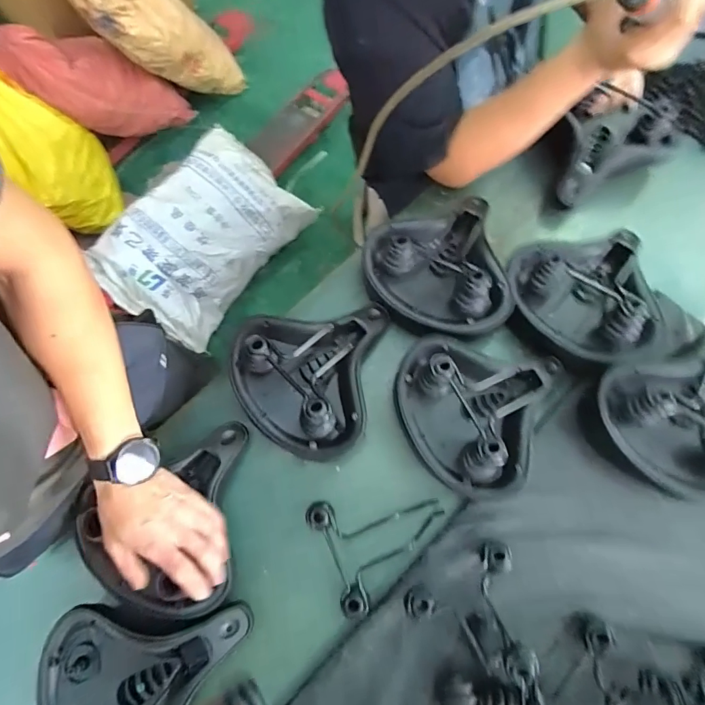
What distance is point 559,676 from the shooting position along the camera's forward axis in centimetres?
54.5

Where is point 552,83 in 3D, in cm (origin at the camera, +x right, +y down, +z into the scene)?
(27.2, -36.7, 59.0)

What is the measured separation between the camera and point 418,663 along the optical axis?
1.955 feet

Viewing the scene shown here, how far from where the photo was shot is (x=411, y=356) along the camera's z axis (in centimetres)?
64.8

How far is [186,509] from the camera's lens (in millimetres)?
458

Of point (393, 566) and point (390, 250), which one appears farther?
point (390, 250)

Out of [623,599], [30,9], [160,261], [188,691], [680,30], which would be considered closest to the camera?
[680,30]

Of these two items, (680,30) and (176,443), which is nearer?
(680,30)

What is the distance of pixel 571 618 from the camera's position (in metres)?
0.587

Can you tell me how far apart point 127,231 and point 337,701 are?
1294mm

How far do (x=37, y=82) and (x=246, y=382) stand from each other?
1.259 metres

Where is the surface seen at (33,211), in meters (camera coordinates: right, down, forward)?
(-0.236, -0.104, 0.321)

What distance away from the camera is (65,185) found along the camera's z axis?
1.317 metres

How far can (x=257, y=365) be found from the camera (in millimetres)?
601

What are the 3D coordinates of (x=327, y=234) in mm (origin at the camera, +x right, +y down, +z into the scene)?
(-90, -427, 1569)

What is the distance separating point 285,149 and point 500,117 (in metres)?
1.187

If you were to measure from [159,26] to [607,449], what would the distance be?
1610mm

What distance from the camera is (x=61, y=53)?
124.9 cm

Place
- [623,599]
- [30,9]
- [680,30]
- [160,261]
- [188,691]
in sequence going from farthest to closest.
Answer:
[30,9], [160,261], [623,599], [188,691], [680,30]

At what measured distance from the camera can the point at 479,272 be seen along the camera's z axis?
61.5 centimetres

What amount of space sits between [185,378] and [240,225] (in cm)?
77.0

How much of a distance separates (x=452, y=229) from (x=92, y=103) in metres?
1.263

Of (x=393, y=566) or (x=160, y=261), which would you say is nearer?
(x=393, y=566)
